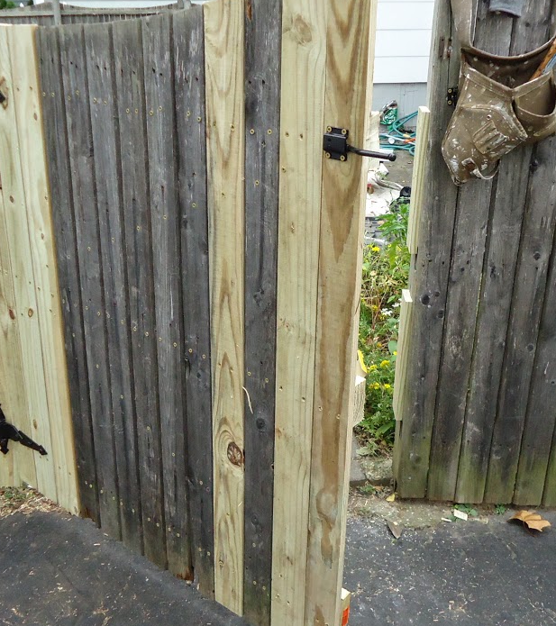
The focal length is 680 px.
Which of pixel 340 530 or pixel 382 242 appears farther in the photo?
pixel 382 242

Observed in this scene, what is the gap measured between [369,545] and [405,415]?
617 mm

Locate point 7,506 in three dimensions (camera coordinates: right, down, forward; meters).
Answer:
(-1.36, 0.98, 3.42)

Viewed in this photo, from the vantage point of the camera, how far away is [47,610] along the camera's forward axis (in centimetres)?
277

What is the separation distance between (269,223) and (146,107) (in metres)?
0.64

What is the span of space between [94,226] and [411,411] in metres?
1.69

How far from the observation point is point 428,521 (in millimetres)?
3354

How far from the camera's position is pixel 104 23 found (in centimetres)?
233

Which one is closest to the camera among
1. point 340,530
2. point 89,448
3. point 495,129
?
point 340,530

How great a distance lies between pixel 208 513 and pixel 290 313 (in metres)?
0.97

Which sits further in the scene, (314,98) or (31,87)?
(31,87)

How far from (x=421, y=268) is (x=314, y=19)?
1460 millimetres

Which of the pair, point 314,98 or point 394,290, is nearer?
point 314,98

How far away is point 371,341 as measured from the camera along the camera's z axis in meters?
4.66

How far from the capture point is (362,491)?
3.55 metres

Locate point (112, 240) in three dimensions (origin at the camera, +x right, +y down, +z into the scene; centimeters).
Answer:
(-64, -28, 259)

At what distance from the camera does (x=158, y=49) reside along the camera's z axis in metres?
2.17

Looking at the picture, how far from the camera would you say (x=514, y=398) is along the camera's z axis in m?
3.20

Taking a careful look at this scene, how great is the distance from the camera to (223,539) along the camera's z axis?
259cm

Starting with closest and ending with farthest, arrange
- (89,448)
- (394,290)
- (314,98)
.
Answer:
(314,98) < (89,448) < (394,290)

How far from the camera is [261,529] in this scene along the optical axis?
2443 millimetres

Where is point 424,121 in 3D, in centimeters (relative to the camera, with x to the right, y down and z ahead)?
(61, -80, 283)

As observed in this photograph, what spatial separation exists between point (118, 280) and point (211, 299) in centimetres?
52
